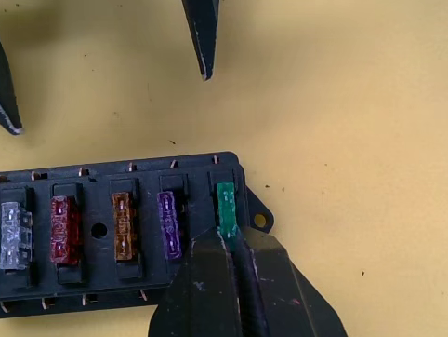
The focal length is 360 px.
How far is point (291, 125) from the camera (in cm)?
13.8
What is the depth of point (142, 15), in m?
0.145
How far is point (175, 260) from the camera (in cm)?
10.6
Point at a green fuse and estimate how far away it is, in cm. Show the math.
Position in the image: (224, 207)
Edge pixels: (225, 182), (229, 238)
Apparent size = sqrt((229 - 225)^2 + (238 - 182)^2) = 56 px
Real size ≈ 1.7 cm
Depth = focal length * real size / apparent size = 360 * 1.7 / 56 = 10.9 cm
